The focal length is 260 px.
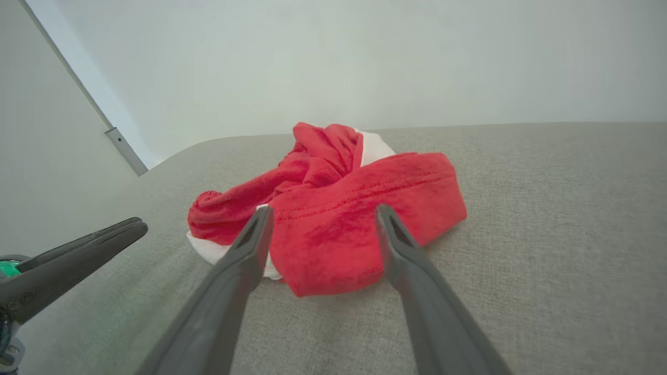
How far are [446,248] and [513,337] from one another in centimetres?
5.9

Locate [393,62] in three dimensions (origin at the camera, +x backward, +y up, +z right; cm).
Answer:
(-46.1, 22.3, 11.1)

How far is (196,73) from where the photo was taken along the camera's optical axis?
2.182ft

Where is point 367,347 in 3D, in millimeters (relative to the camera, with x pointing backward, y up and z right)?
(-137, -88, 19)

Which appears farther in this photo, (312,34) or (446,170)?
(312,34)

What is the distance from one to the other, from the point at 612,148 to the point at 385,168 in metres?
0.228

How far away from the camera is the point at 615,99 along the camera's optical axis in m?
0.359

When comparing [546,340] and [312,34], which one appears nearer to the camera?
[546,340]

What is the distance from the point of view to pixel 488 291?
141 millimetres

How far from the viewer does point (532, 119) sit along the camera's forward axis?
42.3 centimetres

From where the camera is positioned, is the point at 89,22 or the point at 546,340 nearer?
the point at 546,340

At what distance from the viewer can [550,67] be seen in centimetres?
37.2

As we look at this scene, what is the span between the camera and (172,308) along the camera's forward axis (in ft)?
0.634

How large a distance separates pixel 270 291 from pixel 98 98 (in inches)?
39.22

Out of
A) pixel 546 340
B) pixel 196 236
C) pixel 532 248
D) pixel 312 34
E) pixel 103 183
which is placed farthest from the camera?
pixel 103 183

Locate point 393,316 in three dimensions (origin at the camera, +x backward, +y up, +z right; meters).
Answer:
(-0.145, -0.075, 0.035)

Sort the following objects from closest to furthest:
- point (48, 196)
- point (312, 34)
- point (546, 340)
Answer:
point (546, 340)
point (312, 34)
point (48, 196)

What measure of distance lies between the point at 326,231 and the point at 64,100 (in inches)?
39.94

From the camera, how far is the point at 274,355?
0.148m

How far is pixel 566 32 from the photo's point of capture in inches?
13.37

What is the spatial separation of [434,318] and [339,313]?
107mm

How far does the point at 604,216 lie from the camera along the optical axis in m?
0.159

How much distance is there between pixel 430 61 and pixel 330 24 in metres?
0.194
